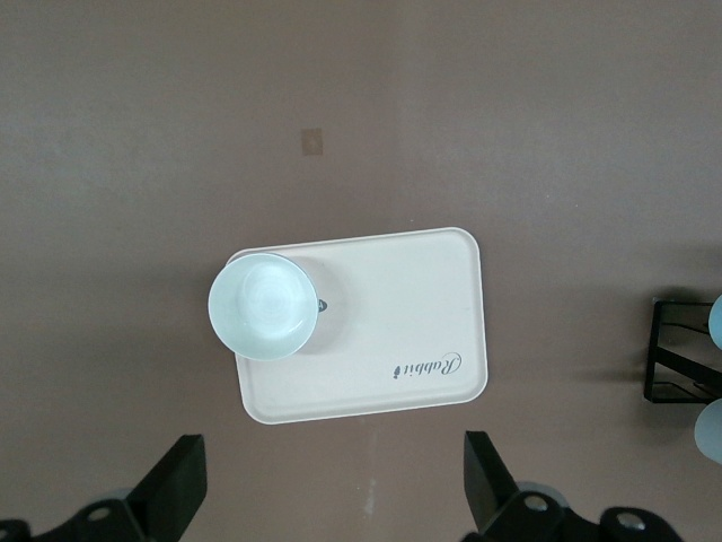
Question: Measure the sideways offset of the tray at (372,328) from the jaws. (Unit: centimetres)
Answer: About 2.0 centimetres to the right, I think.

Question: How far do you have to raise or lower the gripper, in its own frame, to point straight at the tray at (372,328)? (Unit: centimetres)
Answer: The gripper should go 3.4 centimetres down.

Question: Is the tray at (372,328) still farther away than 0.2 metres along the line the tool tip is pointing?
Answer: Yes.

